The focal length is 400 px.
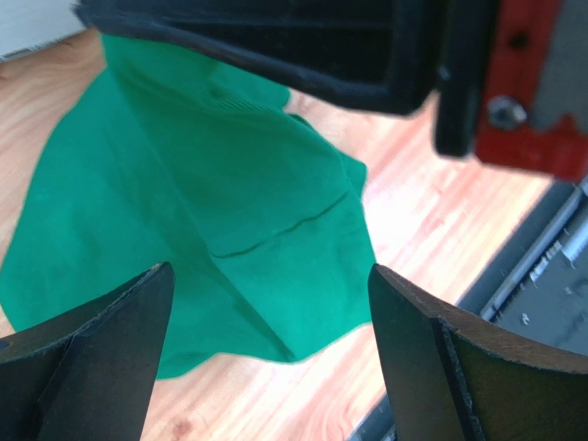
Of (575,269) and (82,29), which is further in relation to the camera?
(575,269)

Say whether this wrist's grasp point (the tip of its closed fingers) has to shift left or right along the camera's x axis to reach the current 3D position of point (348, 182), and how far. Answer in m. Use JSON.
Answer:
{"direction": "right", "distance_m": 0.046}

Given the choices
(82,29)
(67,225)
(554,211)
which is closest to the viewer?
(67,225)

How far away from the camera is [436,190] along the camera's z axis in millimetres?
330

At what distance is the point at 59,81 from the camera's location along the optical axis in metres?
0.27

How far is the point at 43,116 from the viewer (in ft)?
0.88

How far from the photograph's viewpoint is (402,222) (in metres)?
0.33

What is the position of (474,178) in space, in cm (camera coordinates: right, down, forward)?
(14.9, -3.5, 33.5)

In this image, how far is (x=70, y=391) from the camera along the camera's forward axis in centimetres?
7.2

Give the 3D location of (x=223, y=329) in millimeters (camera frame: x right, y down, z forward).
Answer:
(-48, 74, 265)

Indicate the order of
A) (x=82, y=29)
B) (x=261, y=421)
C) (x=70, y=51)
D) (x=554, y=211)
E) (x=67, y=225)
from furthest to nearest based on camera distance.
(x=554, y=211), (x=261, y=421), (x=70, y=51), (x=82, y=29), (x=67, y=225)

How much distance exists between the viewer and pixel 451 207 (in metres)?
0.33

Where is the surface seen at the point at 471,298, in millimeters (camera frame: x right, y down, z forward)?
(149, 66, 343)

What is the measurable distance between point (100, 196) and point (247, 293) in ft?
0.36

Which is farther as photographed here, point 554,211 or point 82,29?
point 554,211

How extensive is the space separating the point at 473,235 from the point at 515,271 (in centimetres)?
5.4

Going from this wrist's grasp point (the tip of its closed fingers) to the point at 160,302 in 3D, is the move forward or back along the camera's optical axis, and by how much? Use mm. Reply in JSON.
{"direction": "back", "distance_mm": 20}

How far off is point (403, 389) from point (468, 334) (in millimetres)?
35

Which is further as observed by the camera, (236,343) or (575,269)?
(575,269)

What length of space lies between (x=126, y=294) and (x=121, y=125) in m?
0.16

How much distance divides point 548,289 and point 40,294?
0.39 m

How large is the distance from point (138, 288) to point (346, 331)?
0.716 feet

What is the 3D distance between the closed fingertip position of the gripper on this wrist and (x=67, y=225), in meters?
0.14

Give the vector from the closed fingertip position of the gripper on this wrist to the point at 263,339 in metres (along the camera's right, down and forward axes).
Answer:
(-0.013, 0.063, 0.129)

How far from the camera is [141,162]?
0.23m

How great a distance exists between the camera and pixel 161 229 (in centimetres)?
24.5

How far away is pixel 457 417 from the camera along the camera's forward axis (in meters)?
0.08
